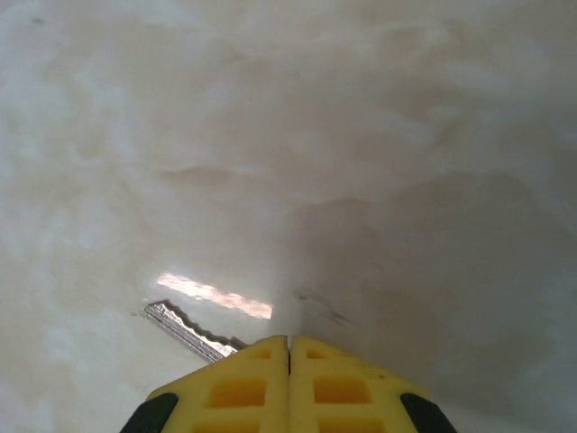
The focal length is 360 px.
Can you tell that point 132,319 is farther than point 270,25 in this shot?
Yes

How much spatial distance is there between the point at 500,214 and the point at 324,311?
4.9 centimetres

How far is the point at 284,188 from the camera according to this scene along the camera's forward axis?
9.3cm

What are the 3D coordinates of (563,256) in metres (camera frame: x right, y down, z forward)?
(0.062, 0.008, 0.079)

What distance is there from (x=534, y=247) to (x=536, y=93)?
3.4cm

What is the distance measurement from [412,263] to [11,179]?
0.418 ft

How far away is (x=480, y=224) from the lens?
0.08 m

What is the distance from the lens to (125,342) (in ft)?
0.38

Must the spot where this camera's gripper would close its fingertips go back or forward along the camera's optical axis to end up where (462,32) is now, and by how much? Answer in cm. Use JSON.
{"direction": "back", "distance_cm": 1.7}

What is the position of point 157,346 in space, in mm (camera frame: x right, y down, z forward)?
(-42, 40, 111)

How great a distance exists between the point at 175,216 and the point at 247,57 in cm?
4.7

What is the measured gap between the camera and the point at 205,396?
0.06m

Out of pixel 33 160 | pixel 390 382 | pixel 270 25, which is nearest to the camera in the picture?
pixel 390 382

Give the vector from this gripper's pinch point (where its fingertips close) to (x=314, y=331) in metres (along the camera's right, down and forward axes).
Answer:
(0.006, -0.005, 0.004)

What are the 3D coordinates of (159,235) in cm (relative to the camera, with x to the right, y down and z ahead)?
(-3.8, 0.5, 10.5)

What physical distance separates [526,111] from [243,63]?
0.218ft

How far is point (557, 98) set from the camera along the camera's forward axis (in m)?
0.07

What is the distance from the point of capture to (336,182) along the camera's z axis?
0.09m

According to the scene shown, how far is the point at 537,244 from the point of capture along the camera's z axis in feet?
0.26

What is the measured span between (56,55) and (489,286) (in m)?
0.13

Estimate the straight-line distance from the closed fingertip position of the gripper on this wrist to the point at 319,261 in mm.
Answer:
26

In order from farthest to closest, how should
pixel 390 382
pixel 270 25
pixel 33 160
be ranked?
pixel 33 160 → pixel 270 25 → pixel 390 382

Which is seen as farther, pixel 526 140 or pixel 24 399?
pixel 24 399

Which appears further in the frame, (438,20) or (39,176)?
(39,176)

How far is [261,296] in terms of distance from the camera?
99 millimetres

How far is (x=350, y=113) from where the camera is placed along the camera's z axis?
85 mm

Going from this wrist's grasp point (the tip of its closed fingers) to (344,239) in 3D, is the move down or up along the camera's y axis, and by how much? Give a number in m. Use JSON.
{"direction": "up", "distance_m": 0.030}
